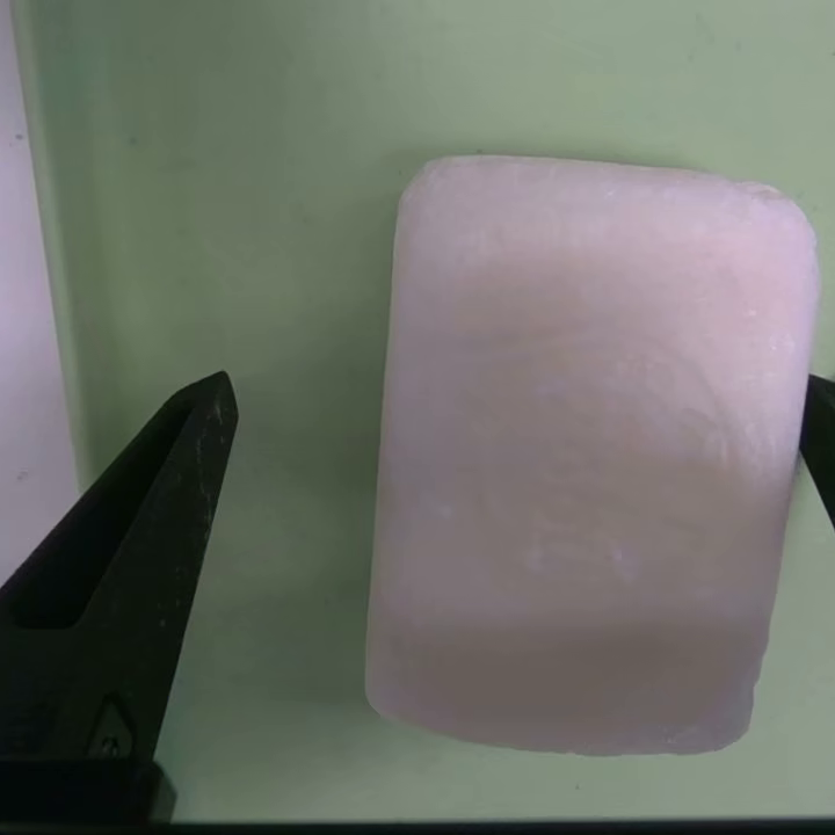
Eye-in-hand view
What's the physical length of the soap bar? (in mm) Answer in JSON.
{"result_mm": 82}

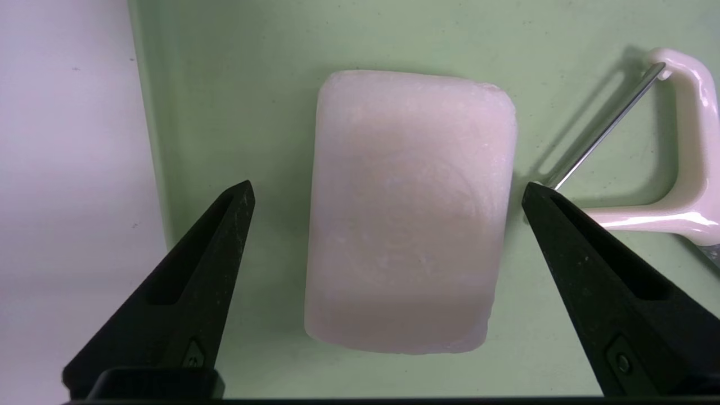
What's the physical length of the white soap-like bar? (in mm) Answer in JSON.
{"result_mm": 87}

